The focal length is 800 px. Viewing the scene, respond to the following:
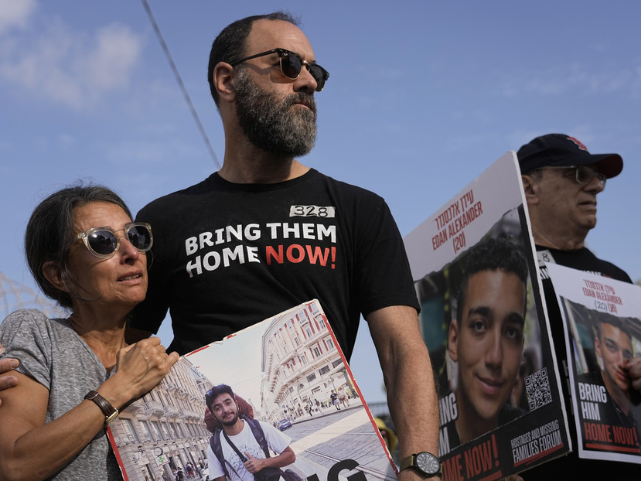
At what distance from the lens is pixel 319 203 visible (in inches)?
111

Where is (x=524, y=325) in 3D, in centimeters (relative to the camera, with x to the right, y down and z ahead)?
(94, 39, 364)

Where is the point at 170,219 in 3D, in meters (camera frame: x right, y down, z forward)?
(-0.54, -0.08, 2.89)

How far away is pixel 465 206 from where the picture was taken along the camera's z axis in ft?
14.0

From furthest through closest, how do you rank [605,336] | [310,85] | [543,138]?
[543,138], [605,336], [310,85]

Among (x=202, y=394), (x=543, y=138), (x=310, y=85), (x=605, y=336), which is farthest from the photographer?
(x=543, y=138)

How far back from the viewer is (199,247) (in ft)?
9.08

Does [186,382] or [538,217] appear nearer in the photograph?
[186,382]

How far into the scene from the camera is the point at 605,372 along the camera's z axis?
376 centimetres

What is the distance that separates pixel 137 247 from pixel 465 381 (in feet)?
6.48

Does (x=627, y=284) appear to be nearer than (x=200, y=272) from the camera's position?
No

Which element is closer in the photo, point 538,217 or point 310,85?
point 310,85

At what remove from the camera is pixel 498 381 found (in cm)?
379

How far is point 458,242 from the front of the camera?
14.1 ft

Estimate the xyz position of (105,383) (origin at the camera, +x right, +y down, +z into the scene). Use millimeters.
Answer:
(-646, 432, 2436)

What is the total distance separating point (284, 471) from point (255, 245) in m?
0.77

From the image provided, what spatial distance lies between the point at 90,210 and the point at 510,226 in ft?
6.38

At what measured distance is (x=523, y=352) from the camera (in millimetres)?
3630

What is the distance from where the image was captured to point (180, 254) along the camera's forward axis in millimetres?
2797

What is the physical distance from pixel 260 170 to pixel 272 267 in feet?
1.50

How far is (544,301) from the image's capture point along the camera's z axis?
11.6 ft

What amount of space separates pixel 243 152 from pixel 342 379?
3.39ft

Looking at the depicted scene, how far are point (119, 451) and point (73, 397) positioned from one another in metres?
0.22
